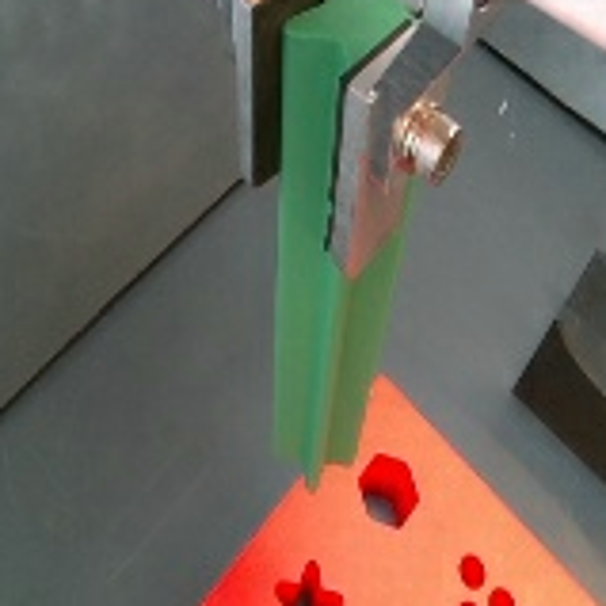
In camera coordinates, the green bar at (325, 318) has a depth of 18.3cm.
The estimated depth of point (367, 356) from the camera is 20.3cm.
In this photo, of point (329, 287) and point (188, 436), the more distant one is point (188, 436).
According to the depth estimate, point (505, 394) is 44.4cm from the camera.
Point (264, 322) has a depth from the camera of 45.5cm.
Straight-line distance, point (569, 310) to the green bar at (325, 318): 34.9cm.
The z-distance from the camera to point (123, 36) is 43.5cm.
